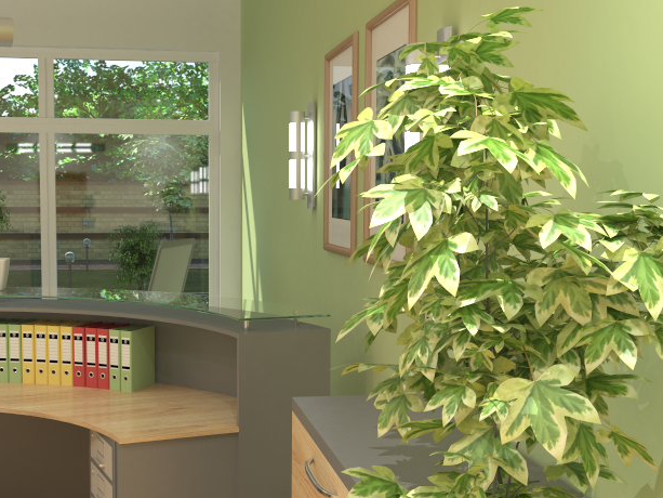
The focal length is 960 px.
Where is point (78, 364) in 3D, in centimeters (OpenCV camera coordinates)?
(-119, 54, 445)

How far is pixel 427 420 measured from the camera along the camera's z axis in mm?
1619

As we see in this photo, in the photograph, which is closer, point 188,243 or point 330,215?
point 330,215

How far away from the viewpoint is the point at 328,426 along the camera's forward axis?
2652 millimetres

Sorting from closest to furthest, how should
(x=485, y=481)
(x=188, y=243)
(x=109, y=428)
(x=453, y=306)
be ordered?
(x=453, y=306)
(x=485, y=481)
(x=109, y=428)
(x=188, y=243)

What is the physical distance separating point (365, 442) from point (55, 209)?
7.23 meters

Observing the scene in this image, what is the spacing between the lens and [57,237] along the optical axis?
9.14 metres

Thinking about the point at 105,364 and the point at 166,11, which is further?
the point at 166,11

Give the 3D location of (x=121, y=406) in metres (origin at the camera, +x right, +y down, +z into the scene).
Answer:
(-0.90, 0.67, 4.05)

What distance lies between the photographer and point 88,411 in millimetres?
3940

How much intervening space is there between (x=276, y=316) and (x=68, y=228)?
19.3 feet

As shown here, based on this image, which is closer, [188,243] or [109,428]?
[109,428]

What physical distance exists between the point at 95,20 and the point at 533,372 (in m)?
8.23

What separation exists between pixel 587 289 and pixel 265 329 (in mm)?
2463

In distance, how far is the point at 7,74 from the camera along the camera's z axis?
353 inches

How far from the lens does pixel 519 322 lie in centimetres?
156

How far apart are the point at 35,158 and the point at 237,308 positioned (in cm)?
567

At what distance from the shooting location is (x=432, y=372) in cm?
156

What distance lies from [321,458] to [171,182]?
7064 mm

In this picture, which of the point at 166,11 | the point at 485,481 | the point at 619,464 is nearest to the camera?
the point at 485,481

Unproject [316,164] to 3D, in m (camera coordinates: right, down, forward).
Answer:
(-0.08, -0.46, 5.28)

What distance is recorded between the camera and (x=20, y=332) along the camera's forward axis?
452 cm

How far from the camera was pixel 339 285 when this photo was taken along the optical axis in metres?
4.68
